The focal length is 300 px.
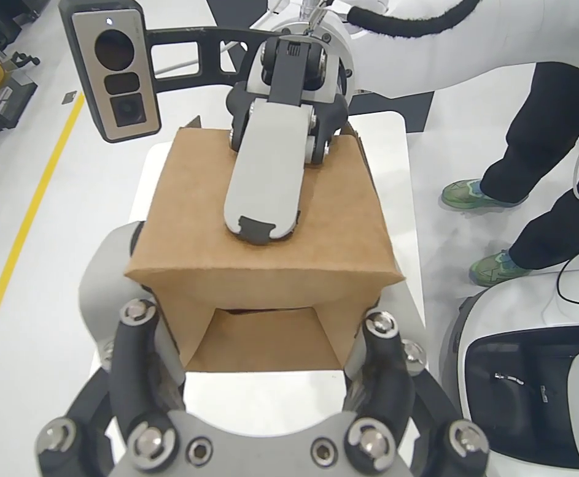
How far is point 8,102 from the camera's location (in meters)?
2.155

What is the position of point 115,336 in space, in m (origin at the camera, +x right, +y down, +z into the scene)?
(-0.049, 0.028, 0.077)

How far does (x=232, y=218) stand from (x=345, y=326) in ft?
0.181

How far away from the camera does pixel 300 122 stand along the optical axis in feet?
0.319

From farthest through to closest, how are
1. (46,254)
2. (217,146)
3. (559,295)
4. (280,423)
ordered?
(46,254), (559,295), (280,423), (217,146)

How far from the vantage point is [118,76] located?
14.2 cm

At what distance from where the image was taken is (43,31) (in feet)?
9.185

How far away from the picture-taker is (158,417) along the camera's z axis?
0.197 feet

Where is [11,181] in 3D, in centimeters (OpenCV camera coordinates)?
(-198.4, -41.3, 188.3)

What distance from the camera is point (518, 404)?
72.2cm

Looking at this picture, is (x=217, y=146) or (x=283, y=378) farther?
(x=283, y=378)

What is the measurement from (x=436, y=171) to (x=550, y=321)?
75.3 centimetres

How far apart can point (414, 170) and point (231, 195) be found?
135.7 centimetres

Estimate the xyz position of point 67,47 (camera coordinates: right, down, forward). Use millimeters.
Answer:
(-2047, -1784, 2489)

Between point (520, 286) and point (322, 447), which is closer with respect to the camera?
point (322, 447)

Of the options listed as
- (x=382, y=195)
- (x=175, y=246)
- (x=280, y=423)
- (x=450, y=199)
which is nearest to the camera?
(x=175, y=246)

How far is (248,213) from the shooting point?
3.40 inches

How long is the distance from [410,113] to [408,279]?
3.402 feet

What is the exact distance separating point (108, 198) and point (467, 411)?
1.841 metres

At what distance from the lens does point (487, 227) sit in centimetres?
114.0

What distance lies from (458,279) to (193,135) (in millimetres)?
1182

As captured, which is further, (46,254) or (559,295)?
(46,254)

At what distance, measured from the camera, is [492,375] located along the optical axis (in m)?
0.760
